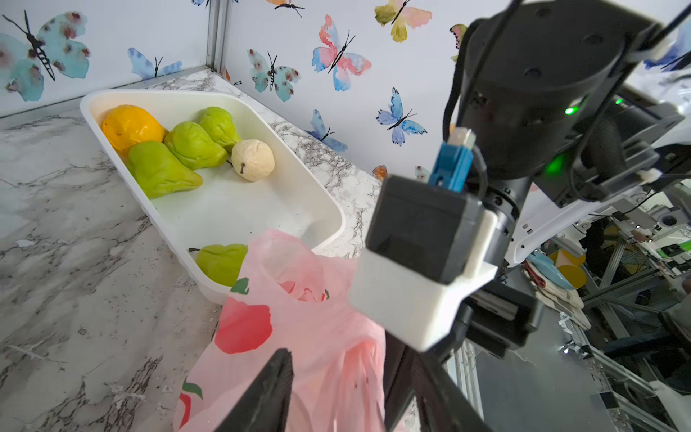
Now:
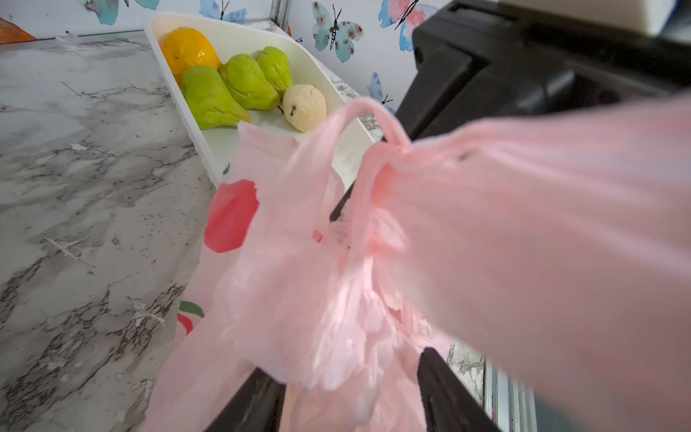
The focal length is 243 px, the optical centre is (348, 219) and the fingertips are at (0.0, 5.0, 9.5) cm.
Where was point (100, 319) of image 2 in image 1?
[80, 411]
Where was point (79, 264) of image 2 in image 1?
[48, 363]
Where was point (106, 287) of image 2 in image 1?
[80, 379]
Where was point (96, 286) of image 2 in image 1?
[70, 381]
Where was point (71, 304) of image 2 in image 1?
[47, 405]
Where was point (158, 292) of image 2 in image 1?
[134, 371]
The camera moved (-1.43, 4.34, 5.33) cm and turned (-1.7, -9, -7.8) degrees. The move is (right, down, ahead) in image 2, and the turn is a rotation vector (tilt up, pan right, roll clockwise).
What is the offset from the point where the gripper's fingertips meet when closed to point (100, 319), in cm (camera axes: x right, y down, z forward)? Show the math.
Match in image 1: (80, 411)
Lens distortion: small
Without the rotation = (80, 411) rotated by (1.7, 9, 7.8) degrees = (138, 344)
Parallax in x = 138 - 100 = 38 px
Pixels from centre = 138 - 348 = -210 px
Depth = (focal length × move right - pixels from centre × move ahead) / parallax = (243 × (-1.43) - (-210) × 5.33) / 38 = (-347.49 - (-1119.3)) / 38 = 771.81 / 38 = 20.3 cm
Right of the camera ≈ -20.8 cm
Down from the camera ≈ 7.8 cm
From the fingertips = (right, down, depth) - fingertips = (-20.8, 7.8, 20.3) - (0.0, 5.0, 9.5) = (-20.8, 2.8, 10.8) cm
Would closing now pinch that exact spot? no
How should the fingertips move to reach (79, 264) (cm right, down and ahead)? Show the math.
Match in image 1: (48, 363)
Lens distortion: small
Without the rotation = (48, 363) rotated by (1.7, 9, 7.8) degrees = (120, 300)
Parallax in x = 120 - 79 = 41 px
Pixels from centre = 120 - 348 = -228 px
Depth = (focal length × move right - pixels from centre × move ahead) / parallax = (243 × (-1.43) - (-228) × 5.33) / 41 = (-347.49 - (-1215.24)) / 41 = 867.75 / 41 = 21.2 cm
Right of the camera ≈ -23.6 cm
Down from the camera ≈ 3.6 cm
From the fingertips = (right, down, depth) - fingertips = (-23.6, 3.6, 21.2) - (0.0, 5.0, 9.5) = (-23.6, -1.4, 11.7) cm
Would closing now pinch that exact spot? no
